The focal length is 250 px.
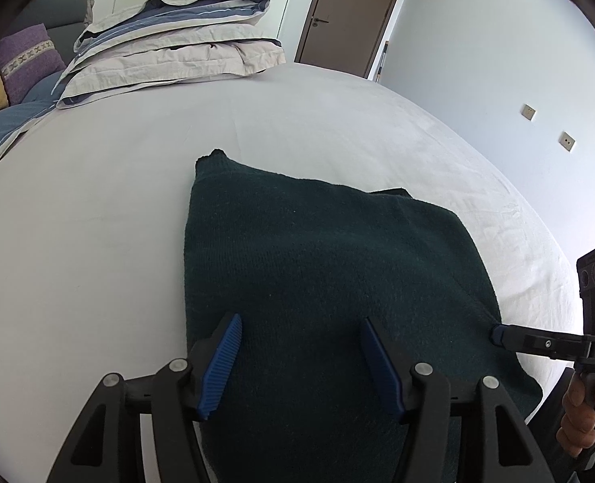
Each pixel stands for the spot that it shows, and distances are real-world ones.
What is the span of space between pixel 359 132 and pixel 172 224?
1.368 feet

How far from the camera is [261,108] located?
45.7 centimetres

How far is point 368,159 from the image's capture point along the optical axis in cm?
38.6

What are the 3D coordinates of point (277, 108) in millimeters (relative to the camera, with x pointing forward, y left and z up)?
(472, 43, 284)

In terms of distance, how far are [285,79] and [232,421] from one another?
0.891 m

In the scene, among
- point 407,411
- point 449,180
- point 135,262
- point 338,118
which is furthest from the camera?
point 338,118

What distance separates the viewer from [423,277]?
190mm

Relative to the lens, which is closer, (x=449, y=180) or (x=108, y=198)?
(x=108, y=198)

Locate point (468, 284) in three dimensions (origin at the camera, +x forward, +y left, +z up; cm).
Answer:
(20.5, -17.4, -4.1)

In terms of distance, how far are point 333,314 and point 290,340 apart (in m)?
0.033

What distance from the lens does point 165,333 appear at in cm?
14.1

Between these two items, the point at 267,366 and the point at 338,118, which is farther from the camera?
the point at 338,118

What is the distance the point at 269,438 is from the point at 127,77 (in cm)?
83.3

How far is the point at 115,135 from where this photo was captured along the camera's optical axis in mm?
312

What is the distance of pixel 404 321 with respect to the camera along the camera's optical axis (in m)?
0.160

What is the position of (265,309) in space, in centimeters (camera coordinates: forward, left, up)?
(15.5, 2.0, -4.4)

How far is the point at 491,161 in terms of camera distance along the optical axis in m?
1.244

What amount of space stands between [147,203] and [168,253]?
0.257ft

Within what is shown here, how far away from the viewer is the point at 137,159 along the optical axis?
272mm

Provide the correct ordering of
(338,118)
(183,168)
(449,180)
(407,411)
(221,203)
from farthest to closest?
1. (338,118)
2. (449,180)
3. (183,168)
4. (221,203)
5. (407,411)

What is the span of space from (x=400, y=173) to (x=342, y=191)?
0.648ft

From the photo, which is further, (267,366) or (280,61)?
(280,61)

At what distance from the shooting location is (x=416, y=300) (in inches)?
6.85
